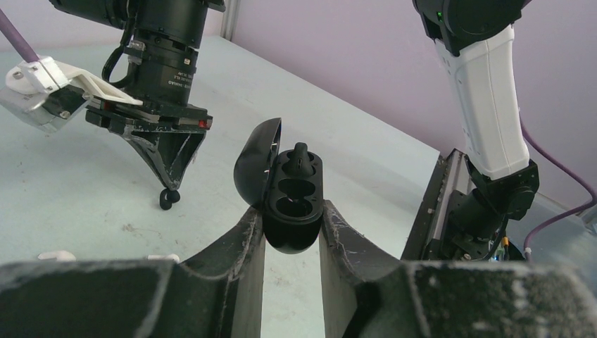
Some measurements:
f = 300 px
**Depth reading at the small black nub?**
I'd say 14.0 centimeters.

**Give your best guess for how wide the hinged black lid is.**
roughly 1.4 centimeters

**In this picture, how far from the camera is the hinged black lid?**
The depth is 12.0 centimeters.

